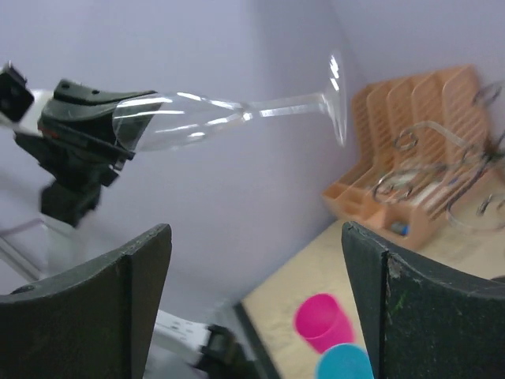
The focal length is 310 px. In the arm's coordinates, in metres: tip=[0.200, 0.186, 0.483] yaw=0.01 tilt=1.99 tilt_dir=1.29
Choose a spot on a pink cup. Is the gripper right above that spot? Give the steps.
Pink cup: at (334, 332)
Going straight down, the gripper lands: below the picture
Error right in the picture ≈ -0.062 m
Error up in the picture ≈ 0.219 m
Picture right, in the arm's axes = (cos(yaw), sin(yaw)) = (cos(0.01), sin(0.01)) = (1.000, 0.010)
Picture up, in the arm's axes = (-sin(yaw), cos(yaw)) = (-0.010, 1.000)
Move = error right × picture right + error up × picture up = -0.062 × (1.000, 0.010) + 0.219 × (-0.010, 1.000) = (-0.064, 0.218) m
New position = tip + move = (0.200, 0.186) + (-0.064, 0.218) = (0.136, 0.404) m
Distance to move = √((-0.064)² + 0.218²) = 0.227 m
Lined up (within 0.02 m)? 0.227 ≥ 0.02, so no
